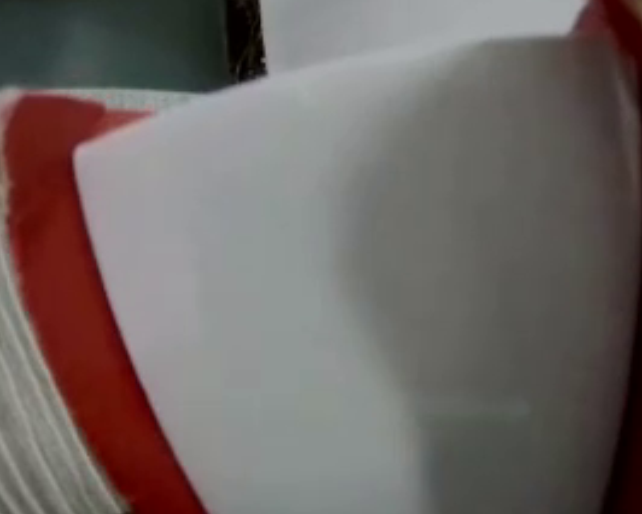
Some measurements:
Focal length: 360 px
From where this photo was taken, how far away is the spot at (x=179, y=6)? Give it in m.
roughly 0.593 metres
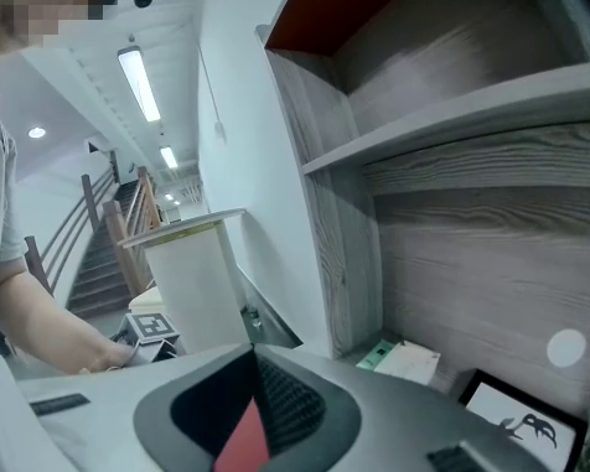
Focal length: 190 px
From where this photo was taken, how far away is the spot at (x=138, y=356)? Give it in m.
roughly 0.146 metres
